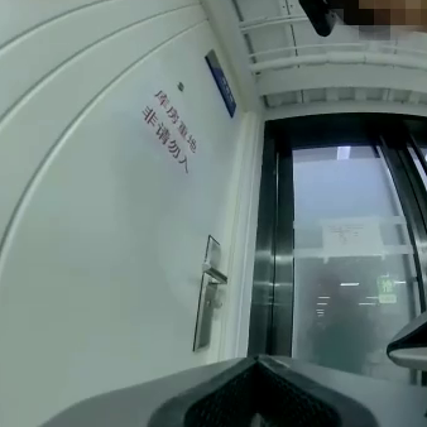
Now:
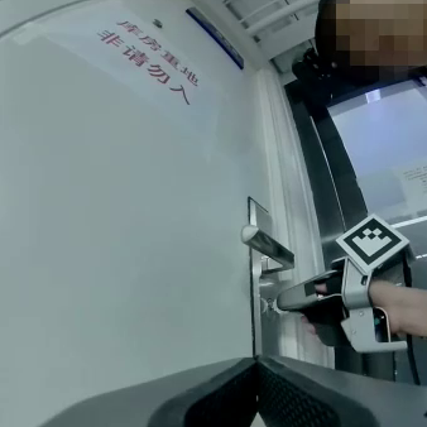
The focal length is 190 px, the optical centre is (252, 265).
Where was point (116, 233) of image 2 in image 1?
[148, 257]
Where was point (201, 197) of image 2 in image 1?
[184, 236]
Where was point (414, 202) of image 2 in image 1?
[329, 250]
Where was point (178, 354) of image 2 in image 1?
[163, 316]
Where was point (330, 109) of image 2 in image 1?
[295, 152]
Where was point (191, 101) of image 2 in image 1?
[189, 170]
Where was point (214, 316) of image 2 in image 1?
[179, 301]
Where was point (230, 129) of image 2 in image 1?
[208, 183]
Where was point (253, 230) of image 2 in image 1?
[207, 267]
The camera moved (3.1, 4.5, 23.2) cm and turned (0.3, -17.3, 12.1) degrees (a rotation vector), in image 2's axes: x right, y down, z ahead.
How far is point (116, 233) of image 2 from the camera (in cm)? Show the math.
In image 1: (148, 257)
Lens distortion: too large to triangulate
Estimated depth: about 14.6 cm
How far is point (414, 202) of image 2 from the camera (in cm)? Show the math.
In image 1: (329, 250)
Lens distortion: too large to triangulate
Estimated depth: about 58.7 cm
